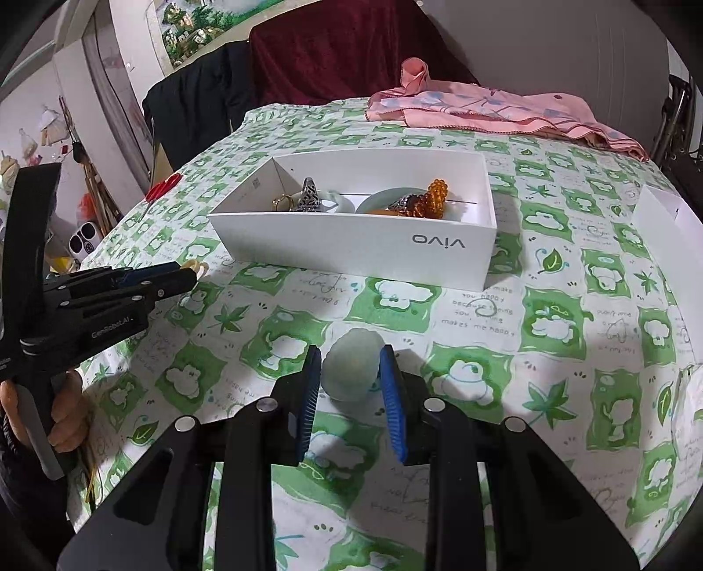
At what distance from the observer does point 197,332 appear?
160mm

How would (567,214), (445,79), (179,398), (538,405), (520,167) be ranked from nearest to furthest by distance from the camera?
(538,405) → (179,398) → (567,214) → (520,167) → (445,79)

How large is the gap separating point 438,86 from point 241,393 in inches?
27.42

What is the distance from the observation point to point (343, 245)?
15.0 centimetres

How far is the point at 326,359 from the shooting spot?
0.13m

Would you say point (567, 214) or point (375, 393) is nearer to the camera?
point (375, 393)

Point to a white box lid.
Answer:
(668, 264)

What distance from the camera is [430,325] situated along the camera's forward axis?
5.26 inches

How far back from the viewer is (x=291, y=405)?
7.8 cm

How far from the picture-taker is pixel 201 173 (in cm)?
39.4

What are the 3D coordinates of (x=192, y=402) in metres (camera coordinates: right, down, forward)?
(-0.090, 0.066, 0.126)

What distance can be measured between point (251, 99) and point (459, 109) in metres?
0.61

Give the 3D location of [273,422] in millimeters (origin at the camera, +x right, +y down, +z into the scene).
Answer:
(-22, 40, 71)

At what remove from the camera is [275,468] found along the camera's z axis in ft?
0.33

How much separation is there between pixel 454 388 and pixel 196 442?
104 mm

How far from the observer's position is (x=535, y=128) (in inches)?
10.30

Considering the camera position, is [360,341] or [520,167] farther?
[520,167]

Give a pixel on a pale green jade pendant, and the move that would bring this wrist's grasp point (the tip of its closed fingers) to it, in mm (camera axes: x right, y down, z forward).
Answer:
(351, 369), offset (0, 1, -8)

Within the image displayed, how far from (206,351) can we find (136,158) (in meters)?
2.71
